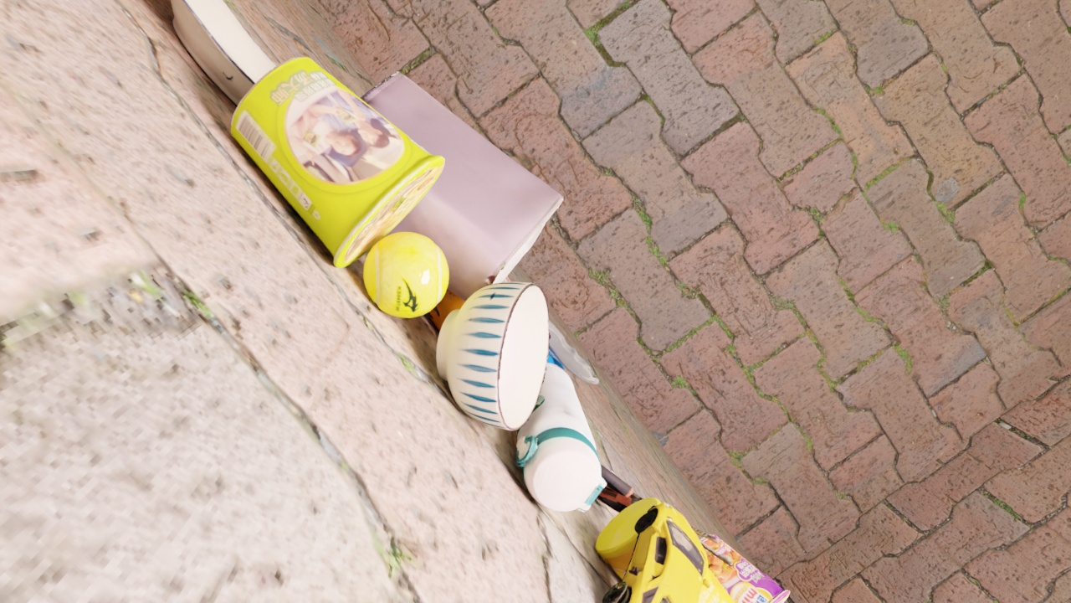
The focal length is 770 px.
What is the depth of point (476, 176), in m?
0.637
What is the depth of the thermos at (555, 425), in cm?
68.8
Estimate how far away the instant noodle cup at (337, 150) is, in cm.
55.6
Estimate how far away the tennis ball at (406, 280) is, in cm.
58.6
